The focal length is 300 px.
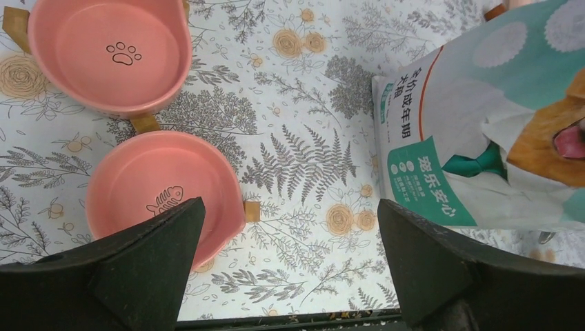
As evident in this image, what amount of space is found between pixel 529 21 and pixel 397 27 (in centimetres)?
25.5

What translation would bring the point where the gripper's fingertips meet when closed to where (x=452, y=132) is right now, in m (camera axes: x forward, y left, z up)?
(0.119, -0.147, 0.051)

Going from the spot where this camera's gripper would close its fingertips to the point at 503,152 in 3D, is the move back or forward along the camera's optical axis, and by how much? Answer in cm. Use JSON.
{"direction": "forward", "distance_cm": 8.3}

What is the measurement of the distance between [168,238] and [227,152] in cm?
23.7

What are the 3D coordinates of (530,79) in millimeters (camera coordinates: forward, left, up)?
(214, -173, 65)

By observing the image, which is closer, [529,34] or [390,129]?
[529,34]

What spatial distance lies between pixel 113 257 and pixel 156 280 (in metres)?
0.027

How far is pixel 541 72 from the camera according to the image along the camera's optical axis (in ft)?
0.687

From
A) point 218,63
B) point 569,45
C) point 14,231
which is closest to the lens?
point 569,45

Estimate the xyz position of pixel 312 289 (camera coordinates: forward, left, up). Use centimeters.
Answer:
(35.8, -2.2, -14.7)

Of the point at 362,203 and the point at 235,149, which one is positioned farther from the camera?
the point at 362,203

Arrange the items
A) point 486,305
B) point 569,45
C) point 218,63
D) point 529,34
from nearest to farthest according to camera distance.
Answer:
point 486,305, point 569,45, point 529,34, point 218,63

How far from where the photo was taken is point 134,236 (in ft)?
0.307

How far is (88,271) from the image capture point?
0.220 ft

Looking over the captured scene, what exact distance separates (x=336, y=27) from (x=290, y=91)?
12.7cm

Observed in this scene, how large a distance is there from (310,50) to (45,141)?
313mm

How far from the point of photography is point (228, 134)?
0.342m

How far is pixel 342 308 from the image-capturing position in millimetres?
370

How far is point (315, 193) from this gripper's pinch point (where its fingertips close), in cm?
22.8

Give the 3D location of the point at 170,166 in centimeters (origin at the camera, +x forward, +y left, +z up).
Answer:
(29.1, 12.1, 0.2)

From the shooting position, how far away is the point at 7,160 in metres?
0.264

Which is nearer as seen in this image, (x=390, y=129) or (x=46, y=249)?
(x=46, y=249)

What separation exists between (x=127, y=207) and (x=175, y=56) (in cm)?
15.7

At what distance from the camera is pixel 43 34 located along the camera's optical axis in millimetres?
249

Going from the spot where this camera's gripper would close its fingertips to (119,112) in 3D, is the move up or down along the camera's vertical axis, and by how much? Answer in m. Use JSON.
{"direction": "up", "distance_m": 0.068}

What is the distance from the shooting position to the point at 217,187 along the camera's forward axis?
30.1cm

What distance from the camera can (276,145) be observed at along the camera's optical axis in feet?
1.192
